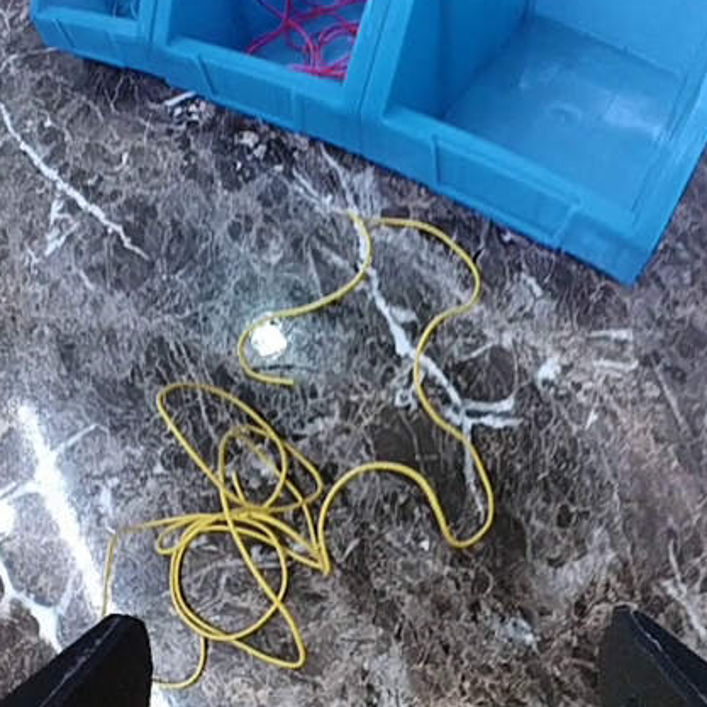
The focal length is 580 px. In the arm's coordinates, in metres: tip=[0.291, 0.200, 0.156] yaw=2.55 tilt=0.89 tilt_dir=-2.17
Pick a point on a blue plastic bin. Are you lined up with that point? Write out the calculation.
Blue plastic bin: pixel (541, 85)
Where the gripper would land if it went straight down: (375, 633)
Offset right in the picture ≈ 0.113 m
Offset up in the picture ≈ 0.318 m
Picture right, in the arm's axes = (cos(yaw), sin(yaw)) = (cos(2.55), sin(2.55)) = (-0.830, 0.558)
Picture up, in the arm's axes = (-sin(yaw), cos(yaw)) = (-0.558, -0.830)
Move = offset right × picture right + offset up × picture up = 0.113 × (-0.830, 0.558) + 0.318 × (-0.558, -0.830) = (-0.271, -0.201) m
New position = tip + move = (0.291, 0.200) + (-0.271, -0.201) = (0.020, -0.001) m
Length of the move = √((-0.271)² + (-0.201)²) = 0.337 m
Lined up (within 0.02 m)? 0.337 ≥ 0.02, so no
